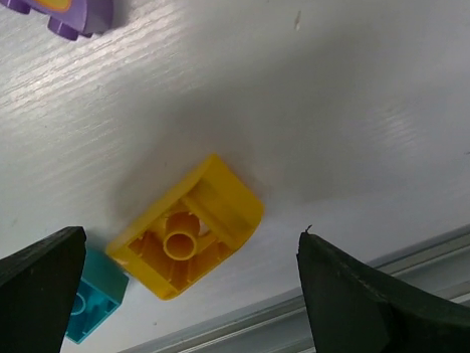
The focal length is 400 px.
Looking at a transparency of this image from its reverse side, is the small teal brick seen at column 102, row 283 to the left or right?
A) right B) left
A)
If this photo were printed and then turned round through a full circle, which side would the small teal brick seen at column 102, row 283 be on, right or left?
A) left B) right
A)
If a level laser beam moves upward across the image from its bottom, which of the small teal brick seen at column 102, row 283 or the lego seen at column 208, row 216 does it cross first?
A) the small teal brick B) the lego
A)
